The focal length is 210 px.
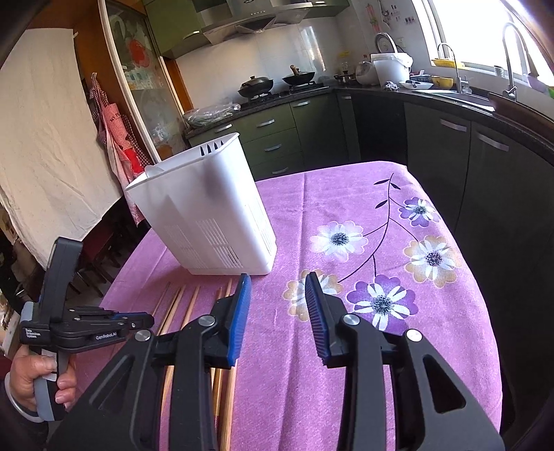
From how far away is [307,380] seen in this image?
0.147 metres

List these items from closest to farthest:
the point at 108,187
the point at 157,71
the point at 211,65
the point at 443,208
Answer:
the point at 443,208 → the point at 108,187 → the point at 157,71 → the point at 211,65

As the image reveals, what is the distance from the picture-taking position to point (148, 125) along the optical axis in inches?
41.65

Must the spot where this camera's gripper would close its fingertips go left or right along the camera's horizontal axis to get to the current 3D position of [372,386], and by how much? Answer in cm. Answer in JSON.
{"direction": "right", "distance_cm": 2.7}

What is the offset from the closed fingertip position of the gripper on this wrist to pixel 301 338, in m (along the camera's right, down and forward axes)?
(0.024, 0.066, 0.052)

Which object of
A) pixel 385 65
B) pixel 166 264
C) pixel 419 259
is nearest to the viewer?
pixel 419 259

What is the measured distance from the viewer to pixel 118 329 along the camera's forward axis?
0.151 metres

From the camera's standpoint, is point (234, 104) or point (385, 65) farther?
point (234, 104)

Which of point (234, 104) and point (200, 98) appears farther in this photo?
point (200, 98)

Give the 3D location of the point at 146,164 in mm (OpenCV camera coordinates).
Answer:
(-787, -394, 1089)

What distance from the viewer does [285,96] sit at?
1.461 metres

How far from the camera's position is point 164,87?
4.324 feet

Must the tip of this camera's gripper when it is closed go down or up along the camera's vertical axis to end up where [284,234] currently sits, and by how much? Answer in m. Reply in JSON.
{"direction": "up", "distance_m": 0.028}

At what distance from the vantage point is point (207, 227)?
0.703 feet

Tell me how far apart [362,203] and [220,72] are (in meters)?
2.140

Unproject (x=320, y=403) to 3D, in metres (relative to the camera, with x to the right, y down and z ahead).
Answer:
(0.037, 0.141, 0.127)

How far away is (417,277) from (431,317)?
0.165 ft

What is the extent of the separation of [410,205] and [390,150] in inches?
38.72

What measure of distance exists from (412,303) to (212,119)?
1.818 m

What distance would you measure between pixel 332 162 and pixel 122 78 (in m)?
1.775

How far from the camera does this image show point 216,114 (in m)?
1.537

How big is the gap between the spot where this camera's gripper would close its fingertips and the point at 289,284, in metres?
0.110

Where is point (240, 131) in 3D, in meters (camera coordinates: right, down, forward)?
(-0.278, -0.784, 1.586)

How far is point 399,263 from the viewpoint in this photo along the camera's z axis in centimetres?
20.7

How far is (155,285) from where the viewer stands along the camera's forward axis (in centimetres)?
30.3

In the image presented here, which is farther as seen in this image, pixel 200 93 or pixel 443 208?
pixel 200 93

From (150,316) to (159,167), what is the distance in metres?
0.197
